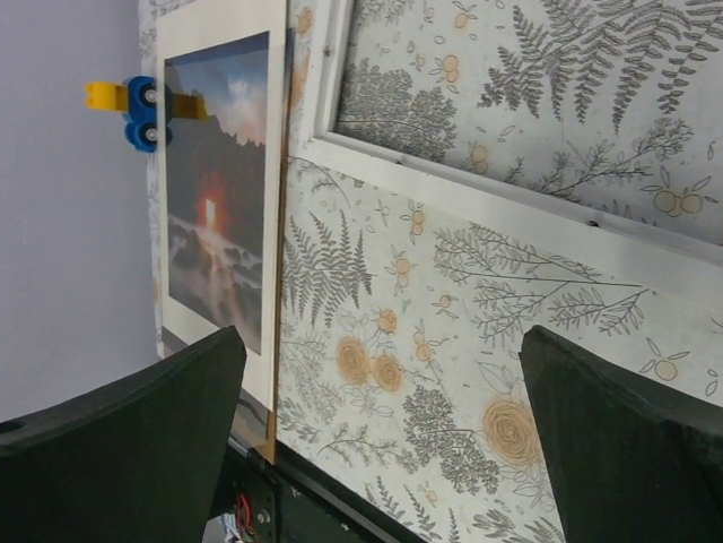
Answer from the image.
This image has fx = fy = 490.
1. Find which of the spot at (292, 233) and the spot at (545, 424) lies farther from the camera.
1) the spot at (545, 424)
2) the spot at (292, 233)
2
2. Find which of the spot at (540, 503) and the spot at (85, 248) lies farther from the camera.
1) the spot at (540, 503)
2) the spot at (85, 248)
2
3. Find which of the spot at (402, 165) and the spot at (273, 157) lies farther from the camera.
1) the spot at (273, 157)
2) the spot at (402, 165)
1
